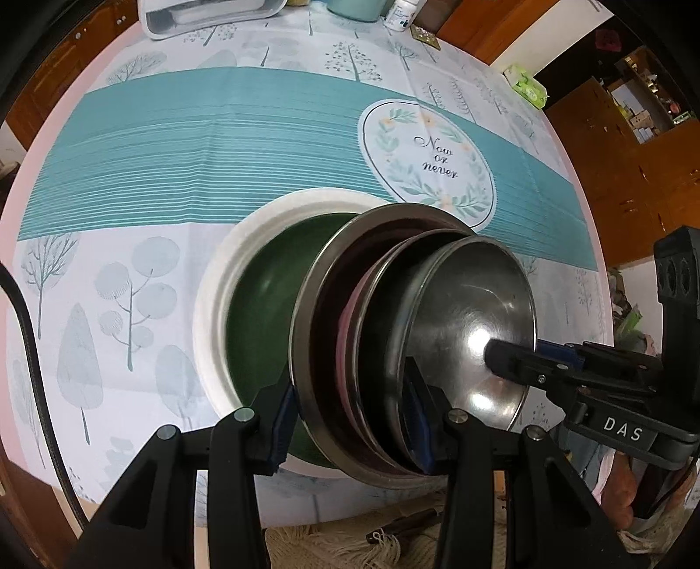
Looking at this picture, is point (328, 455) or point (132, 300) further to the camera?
point (132, 300)

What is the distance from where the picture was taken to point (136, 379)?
5.76 inches

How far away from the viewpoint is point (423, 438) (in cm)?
7.2

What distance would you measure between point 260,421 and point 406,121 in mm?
341

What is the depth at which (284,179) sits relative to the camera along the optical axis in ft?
0.695

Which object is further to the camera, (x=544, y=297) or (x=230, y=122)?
(x=544, y=297)

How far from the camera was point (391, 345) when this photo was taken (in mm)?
93

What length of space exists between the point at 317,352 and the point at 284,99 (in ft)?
0.895

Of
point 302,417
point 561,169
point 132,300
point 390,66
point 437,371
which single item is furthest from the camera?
point 561,169

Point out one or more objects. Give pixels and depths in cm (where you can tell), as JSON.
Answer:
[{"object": "black cable", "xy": [34, 350]}, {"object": "green plate", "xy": [267, 298], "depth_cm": 17.8}, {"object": "green packet", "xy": [530, 86]}, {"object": "white bottle", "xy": [403, 17]}, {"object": "larger white plate", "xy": [218, 280], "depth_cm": 16.6}]

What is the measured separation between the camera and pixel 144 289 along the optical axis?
16.0 centimetres

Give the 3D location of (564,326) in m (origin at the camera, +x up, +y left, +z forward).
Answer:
(-0.046, -0.337, 0.318)

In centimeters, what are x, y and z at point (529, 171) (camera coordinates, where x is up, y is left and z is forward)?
(22.7, -32.7, 36.7)

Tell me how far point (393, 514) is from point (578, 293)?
460 mm

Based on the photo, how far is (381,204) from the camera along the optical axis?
0.217 m

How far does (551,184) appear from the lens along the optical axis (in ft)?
1.296

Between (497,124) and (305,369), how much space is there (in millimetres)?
527

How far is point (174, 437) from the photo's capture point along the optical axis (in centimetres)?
6.1
